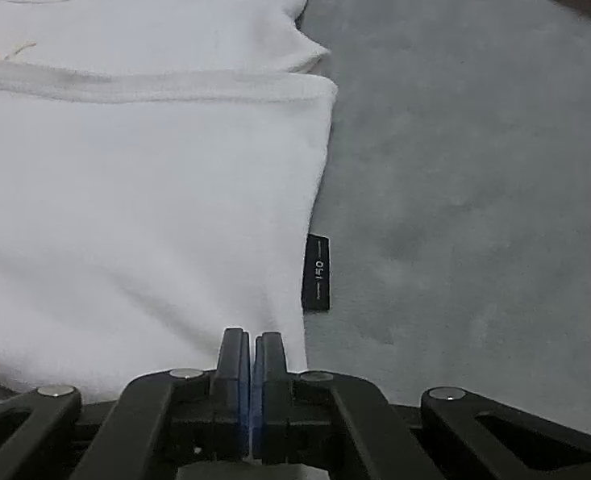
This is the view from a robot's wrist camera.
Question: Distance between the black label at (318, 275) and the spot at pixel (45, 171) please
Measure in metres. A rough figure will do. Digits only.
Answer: 0.11

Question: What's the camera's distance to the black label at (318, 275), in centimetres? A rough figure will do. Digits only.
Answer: 19

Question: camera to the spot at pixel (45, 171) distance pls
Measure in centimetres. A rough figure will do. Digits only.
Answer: 21

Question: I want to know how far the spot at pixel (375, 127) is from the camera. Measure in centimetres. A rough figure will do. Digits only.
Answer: 24

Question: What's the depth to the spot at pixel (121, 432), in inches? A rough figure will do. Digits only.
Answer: 3

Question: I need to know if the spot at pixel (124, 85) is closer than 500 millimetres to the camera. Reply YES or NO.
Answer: YES

